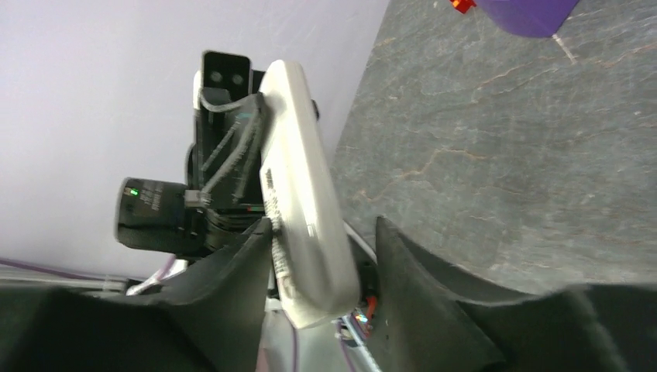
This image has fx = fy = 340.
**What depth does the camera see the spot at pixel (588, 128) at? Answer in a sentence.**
The camera sees the spot at pixel (588, 128) at a depth of 11.2 in.

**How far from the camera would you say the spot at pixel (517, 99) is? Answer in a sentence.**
Judging by eye, the spot at pixel (517, 99) is 13.8 in from the camera.

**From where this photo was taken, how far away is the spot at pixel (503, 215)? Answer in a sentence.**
From the viewpoint of this photo, the spot at pixel (503, 215) is 13.3 in away.

